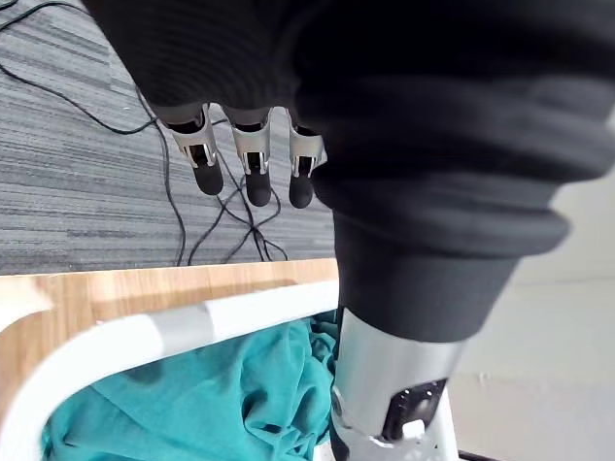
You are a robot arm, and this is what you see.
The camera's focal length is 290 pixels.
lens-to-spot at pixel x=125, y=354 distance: 85 mm
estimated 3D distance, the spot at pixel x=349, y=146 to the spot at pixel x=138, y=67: 59 mm
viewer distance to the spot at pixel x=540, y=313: 1030 mm
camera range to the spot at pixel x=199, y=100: 87 mm
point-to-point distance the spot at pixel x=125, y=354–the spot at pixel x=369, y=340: 70 mm
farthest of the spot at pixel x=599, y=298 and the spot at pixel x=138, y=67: The spot at pixel x=599, y=298
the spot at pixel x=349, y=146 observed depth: 53 mm
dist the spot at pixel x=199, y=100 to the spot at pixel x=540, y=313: 1327 mm
